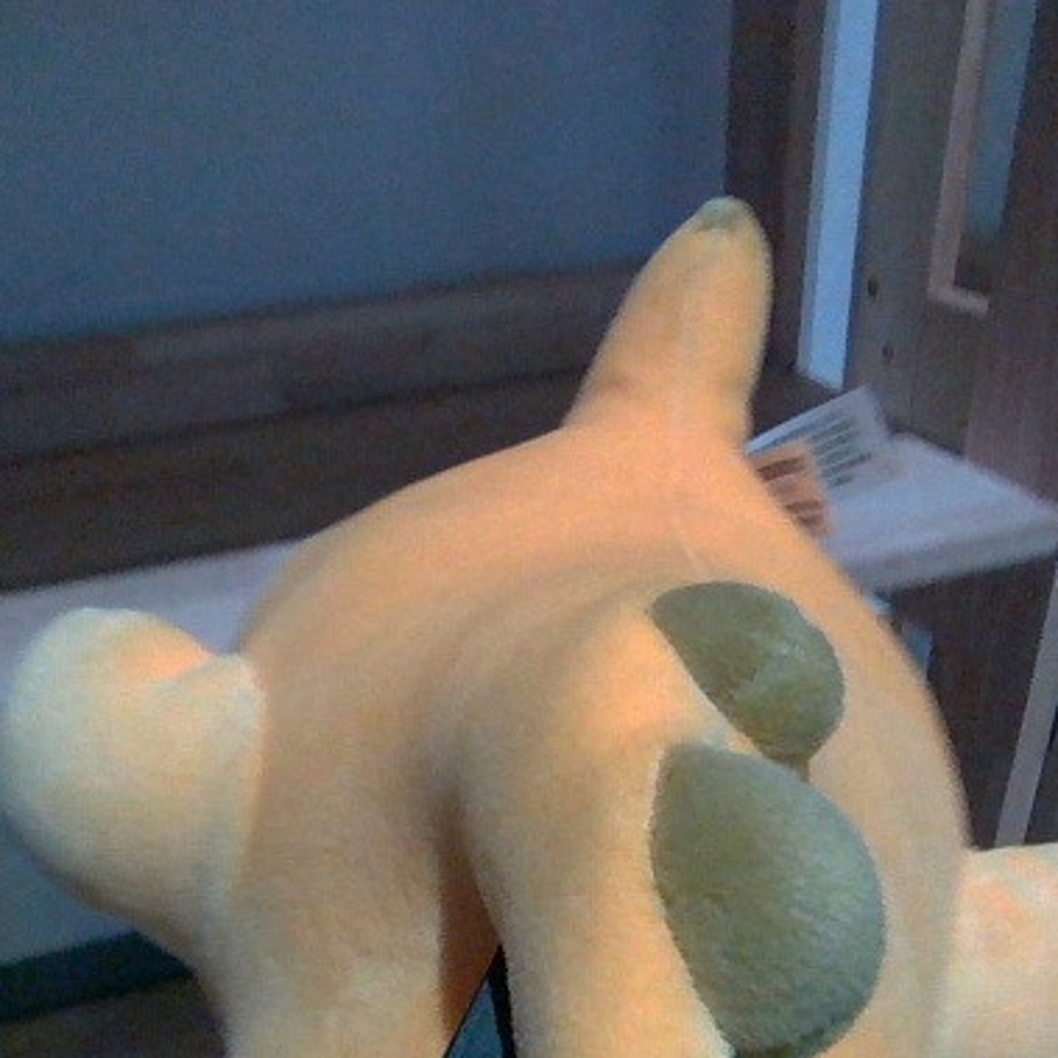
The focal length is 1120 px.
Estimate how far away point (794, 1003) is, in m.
0.07
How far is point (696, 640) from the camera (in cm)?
8.7
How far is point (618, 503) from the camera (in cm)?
17.3
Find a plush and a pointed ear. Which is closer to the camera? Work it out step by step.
Plush: at (565, 713), depth: about 8.5 cm
Pointed ear: at (676, 358), depth: about 20.7 cm
Depths: 8.5 < 20.7
Closer to the camera: plush
